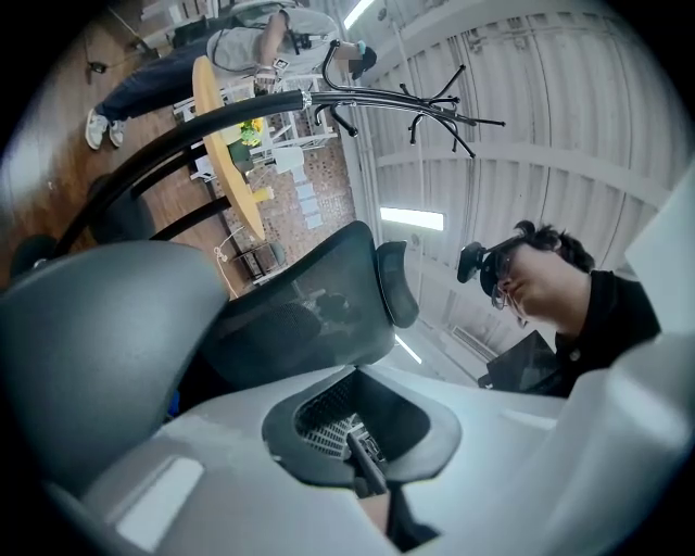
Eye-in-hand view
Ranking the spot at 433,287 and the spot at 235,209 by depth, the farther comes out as the spot at 433,287.
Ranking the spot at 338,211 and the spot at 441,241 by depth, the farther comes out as the spot at 338,211.
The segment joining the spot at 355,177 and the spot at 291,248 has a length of 1.52 metres.
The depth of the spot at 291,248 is 2.43 metres.
